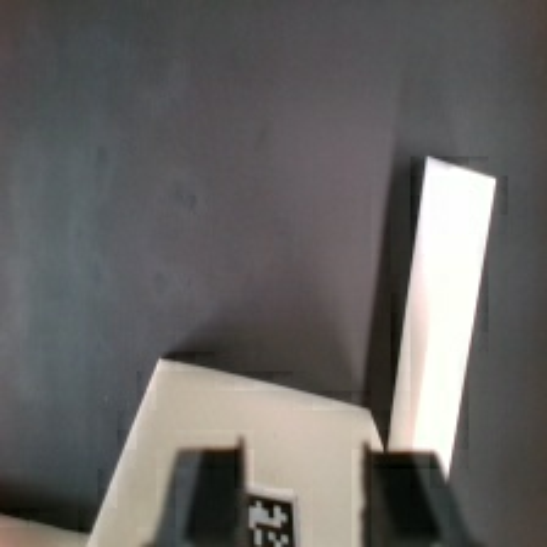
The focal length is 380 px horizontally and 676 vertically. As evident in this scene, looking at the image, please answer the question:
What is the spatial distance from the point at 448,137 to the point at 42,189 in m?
0.210

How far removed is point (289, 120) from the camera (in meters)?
0.198

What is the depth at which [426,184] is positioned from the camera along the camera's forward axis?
0.656 feet

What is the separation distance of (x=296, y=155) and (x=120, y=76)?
90mm

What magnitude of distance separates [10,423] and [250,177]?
0.508ft

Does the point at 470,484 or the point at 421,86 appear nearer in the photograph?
the point at 421,86

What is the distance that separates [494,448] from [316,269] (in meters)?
0.123

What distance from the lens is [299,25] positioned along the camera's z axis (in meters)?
0.192

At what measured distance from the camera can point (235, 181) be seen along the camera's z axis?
0.201 meters

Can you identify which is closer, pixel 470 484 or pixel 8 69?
pixel 8 69

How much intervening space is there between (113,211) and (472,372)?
203 millimetres

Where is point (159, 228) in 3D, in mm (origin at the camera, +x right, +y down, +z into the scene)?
(-62, -12, 203)

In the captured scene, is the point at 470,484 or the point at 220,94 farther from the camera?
the point at 470,484

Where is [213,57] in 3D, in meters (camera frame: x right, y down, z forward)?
(-0.032, -0.059, 0.193)

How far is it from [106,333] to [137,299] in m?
0.021

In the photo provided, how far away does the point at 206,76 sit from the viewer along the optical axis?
0.194m

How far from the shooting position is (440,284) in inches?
7.16

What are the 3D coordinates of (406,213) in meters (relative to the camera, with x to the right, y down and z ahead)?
(0.069, -0.017, 0.206)

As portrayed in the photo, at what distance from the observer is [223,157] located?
0.654 feet

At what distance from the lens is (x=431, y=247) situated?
18.9cm

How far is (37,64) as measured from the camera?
7.49 inches
